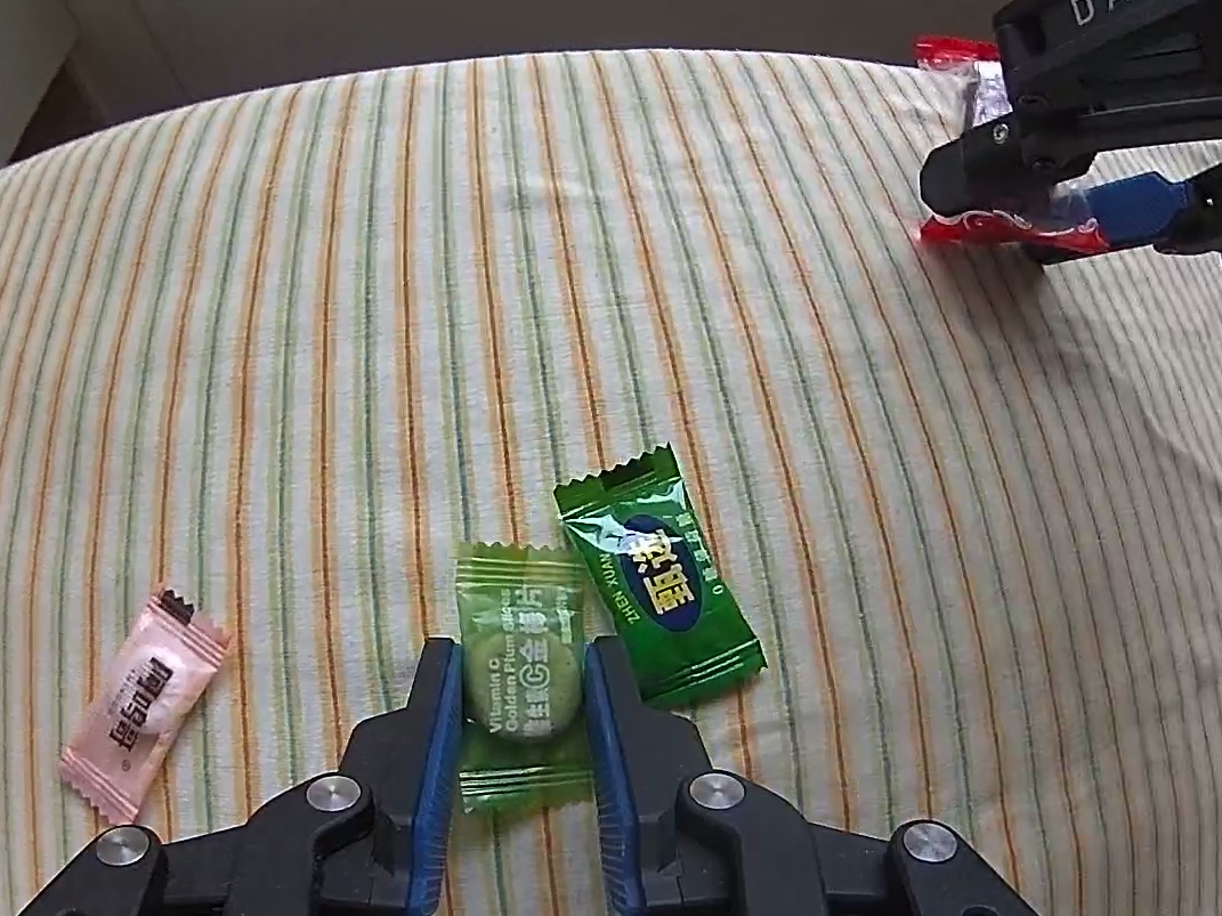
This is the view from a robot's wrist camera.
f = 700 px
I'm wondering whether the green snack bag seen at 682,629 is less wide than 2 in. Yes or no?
Yes

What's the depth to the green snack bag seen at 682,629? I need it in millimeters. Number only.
123

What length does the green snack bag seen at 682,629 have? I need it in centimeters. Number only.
4.7

